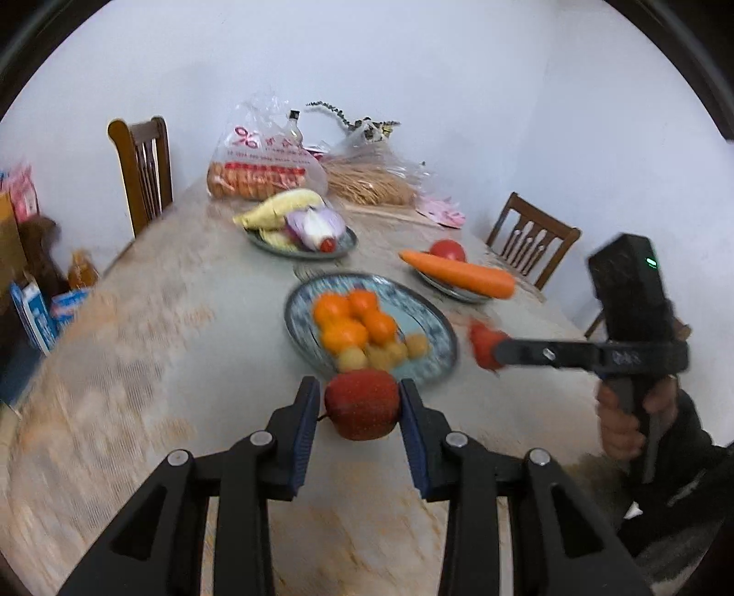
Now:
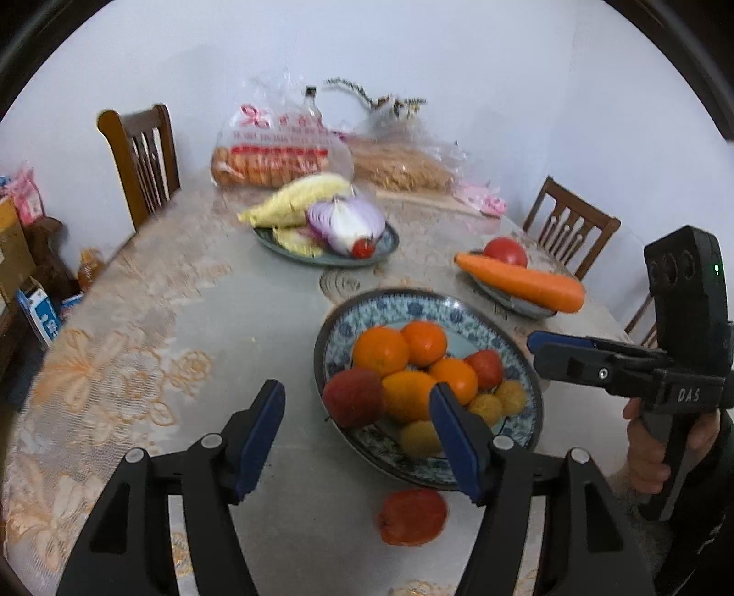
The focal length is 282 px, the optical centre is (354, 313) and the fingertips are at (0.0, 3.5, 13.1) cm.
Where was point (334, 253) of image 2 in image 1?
[305, 248]
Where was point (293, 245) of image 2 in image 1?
[275, 242]
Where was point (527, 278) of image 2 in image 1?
[463, 270]
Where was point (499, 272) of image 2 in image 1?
[436, 264]
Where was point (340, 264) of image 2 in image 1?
[309, 257]
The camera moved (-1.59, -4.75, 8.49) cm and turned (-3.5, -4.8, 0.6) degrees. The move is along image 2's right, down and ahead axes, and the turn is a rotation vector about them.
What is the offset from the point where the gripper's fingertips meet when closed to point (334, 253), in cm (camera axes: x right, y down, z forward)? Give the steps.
In image 1: (305, 248)
Lens distortion: too large to triangulate
Estimated depth ≈ 28.5 cm
Right of the camera ≈ -2.1 cm
Down from the camera ≈ -6.2 cm
Offset = (right, down, depth) - fingertips = (-2.1, -6.2, 28.5) - (0.0, 3.5, 13.1) = (-2.1, -9.7, 15.4) cm
Between the fingers? no
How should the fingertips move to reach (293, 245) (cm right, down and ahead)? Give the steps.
In image 1: (275, 242)
Lens distortion: too large to triangulate
Estimated depth ≈ 27.0 cm
Right of the camera ≈ -6.1 cm
Down from the camera ≈ -6.8 cm
Offset = (right, down, depth) - fingertips = (-6.1, -6.8, 27.0) - (0.0, 3.5, 13.1) = (-6.1, -10.3, 13.9) cm
Between the fingers? no
